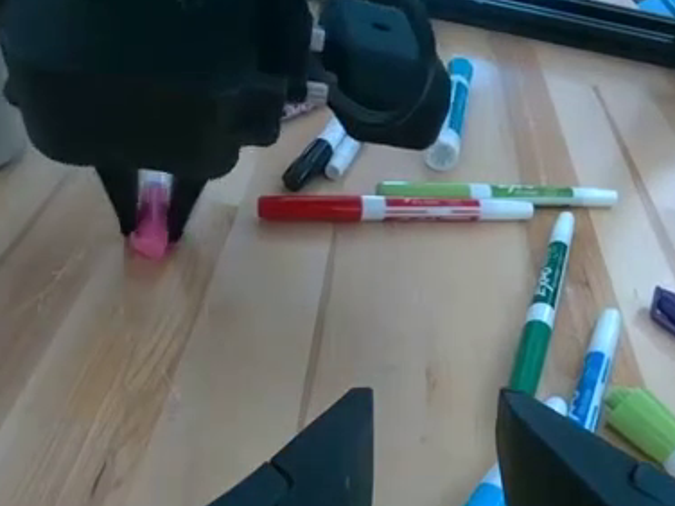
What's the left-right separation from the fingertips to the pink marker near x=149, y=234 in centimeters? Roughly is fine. 10 to the left
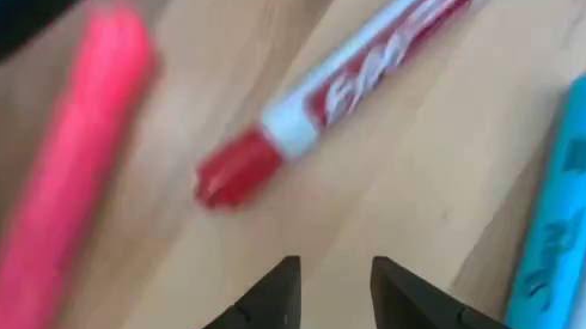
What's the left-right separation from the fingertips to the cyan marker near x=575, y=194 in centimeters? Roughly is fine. 8 to the right
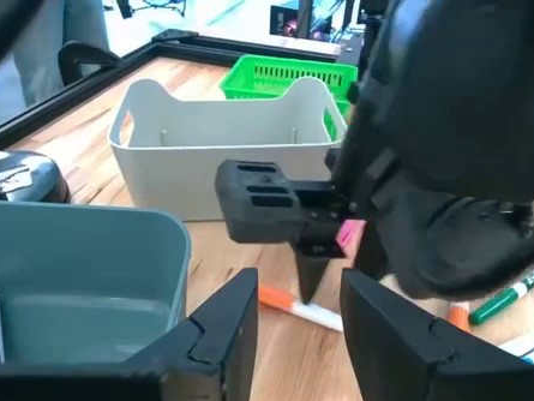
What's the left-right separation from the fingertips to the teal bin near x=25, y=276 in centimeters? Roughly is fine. 18 to the left
